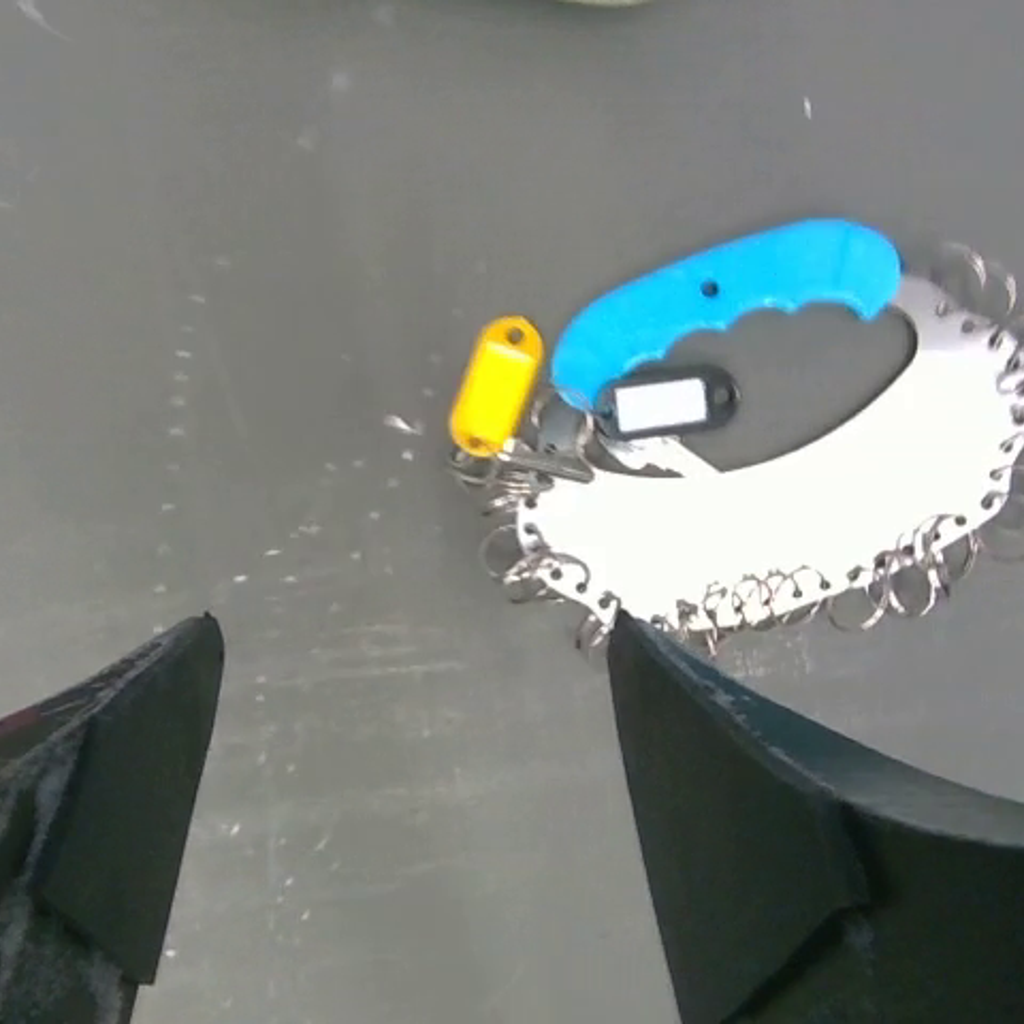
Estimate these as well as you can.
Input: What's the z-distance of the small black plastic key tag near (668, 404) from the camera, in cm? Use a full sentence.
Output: In camera coordinates, the small black plastic key tag near (668, 404) has a depth of 28 centimeters.
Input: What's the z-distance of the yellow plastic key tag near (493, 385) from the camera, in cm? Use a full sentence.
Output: In camera coordinates, the yellow plastic key tag near (493, 385) has a depth of 29 centimeters.
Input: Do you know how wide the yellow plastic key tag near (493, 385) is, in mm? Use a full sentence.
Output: The yellow plastic key tag near (493, 385) is approximately 25 millimeters in width.
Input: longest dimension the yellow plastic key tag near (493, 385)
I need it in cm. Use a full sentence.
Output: Tip to tip, the yellow plastic key tag near (493, 385) measures about 5 centimeters.
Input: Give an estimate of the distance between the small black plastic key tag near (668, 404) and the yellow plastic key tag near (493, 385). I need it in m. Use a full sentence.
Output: The small black plastic key tag near (668, 404) and the yellow plastic key tag near (493, 385) are 0.06 meters apart.
